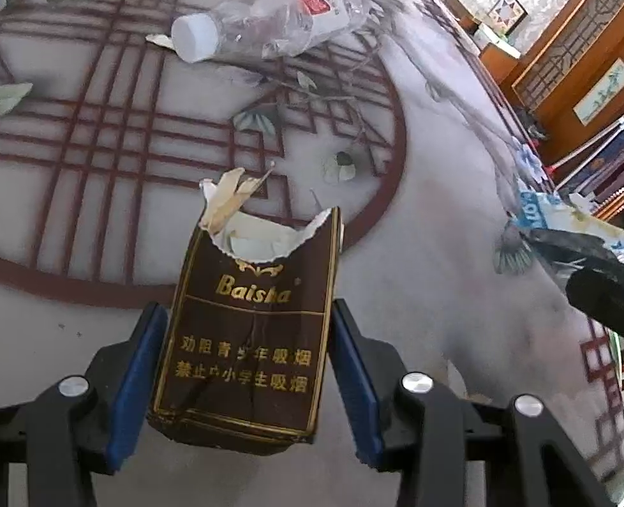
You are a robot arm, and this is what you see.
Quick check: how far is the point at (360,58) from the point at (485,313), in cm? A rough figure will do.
24 centimetres
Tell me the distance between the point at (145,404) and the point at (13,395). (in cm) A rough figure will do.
8 centimetres
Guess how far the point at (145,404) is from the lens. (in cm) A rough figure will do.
9 centimetres
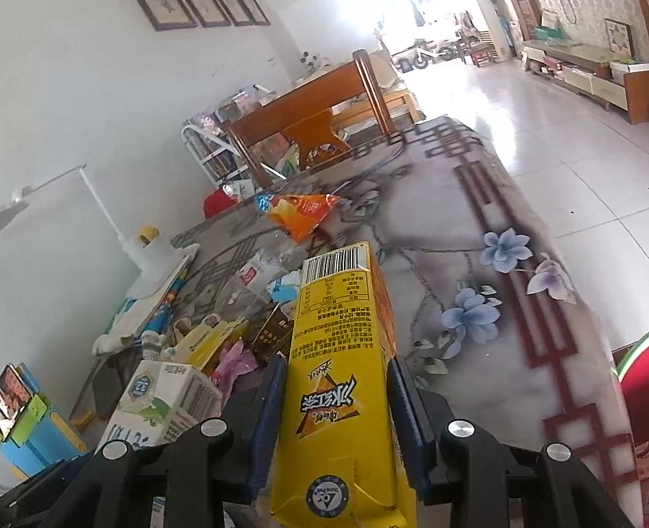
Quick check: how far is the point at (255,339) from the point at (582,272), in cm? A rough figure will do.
123 centimetres
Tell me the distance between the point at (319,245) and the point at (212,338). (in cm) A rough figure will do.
21 centimetres
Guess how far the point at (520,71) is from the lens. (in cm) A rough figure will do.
303 centimetres
